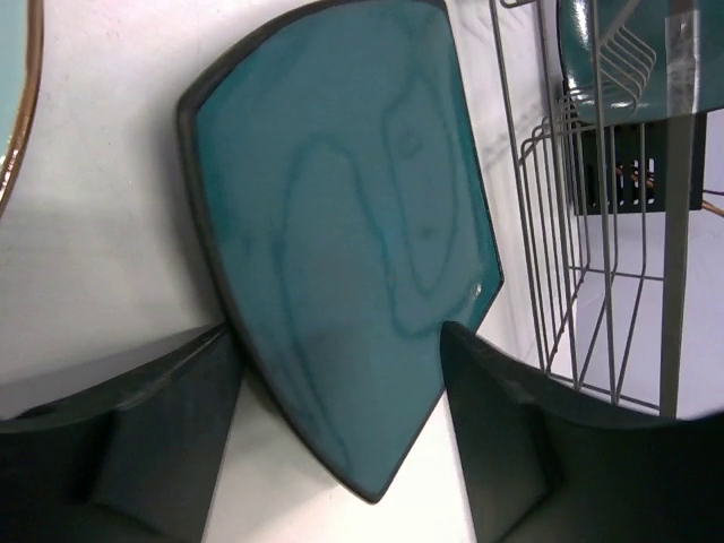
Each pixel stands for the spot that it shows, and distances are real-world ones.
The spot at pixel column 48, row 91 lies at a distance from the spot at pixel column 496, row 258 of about 0.245 m.
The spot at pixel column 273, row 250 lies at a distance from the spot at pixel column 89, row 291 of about 0.051 m.
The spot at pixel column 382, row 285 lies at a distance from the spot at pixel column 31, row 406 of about 0.125 m.
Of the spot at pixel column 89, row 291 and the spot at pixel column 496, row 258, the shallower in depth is the spot at pixel column 89, row 291.
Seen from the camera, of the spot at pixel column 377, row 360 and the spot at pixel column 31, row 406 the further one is the spot at pixel column 377, row 360.
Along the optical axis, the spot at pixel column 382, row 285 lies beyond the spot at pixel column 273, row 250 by 0.050 m.
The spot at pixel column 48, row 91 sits 0.102 m from the camera.
